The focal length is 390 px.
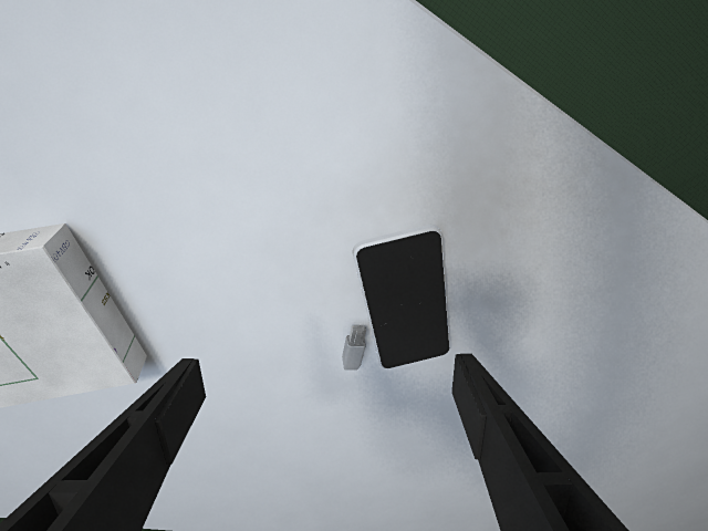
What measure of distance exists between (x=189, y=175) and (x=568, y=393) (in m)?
0.449

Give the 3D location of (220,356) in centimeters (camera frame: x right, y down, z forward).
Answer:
(-11.5, 7.9, 33.7)

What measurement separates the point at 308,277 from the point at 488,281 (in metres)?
0.153

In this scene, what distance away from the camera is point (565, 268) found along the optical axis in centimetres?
33.5

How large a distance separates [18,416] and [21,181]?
0.234 metres

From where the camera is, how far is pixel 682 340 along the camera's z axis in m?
0.418

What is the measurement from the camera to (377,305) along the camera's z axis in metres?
0.318

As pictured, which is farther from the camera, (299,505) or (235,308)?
(299,505)

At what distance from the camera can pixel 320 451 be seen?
0.441 meters

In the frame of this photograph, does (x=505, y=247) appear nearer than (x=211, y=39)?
No

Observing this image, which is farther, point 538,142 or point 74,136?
point 538,142

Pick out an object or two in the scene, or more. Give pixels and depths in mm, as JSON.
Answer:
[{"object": "box", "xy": [58, 321], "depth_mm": 258}, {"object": "phone", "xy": [405, 294], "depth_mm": 316}, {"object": "plug", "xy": [354, 347], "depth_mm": 333}]

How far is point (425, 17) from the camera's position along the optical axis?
214mm

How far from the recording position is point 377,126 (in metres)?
0.244

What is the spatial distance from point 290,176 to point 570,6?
1219mm

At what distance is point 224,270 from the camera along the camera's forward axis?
0.288m

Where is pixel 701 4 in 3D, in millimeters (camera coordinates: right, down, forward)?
(993, -744, 1113)

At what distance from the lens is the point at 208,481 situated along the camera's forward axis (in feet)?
1.455
